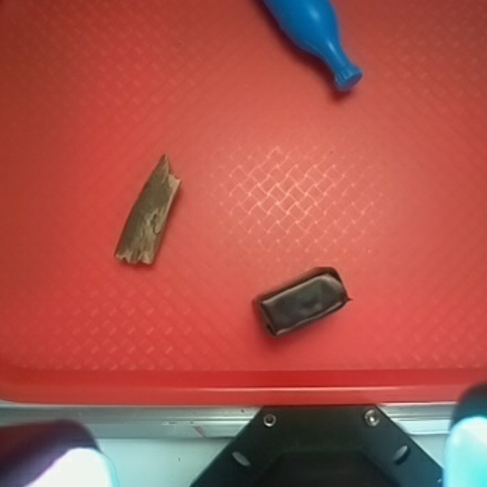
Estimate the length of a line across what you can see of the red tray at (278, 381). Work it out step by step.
True size ≈ 23.3 cm
Opposite edges: (274, 25), (274, 403)
Apparent size = 403 - 25 = 378 px
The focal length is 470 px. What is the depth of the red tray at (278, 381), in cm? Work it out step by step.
Distance from the camera = focal length · true size / apparent size = 470 · 23.3 / 378 = 29.0 cm
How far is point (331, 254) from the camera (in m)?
0.28
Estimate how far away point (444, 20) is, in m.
0.29
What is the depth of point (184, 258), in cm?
27.8
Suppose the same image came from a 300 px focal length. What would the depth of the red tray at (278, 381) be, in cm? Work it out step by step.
Distance from the camera = focal length · true size / apparent size = 300 · 23.3 / 378 = 18.5 cm
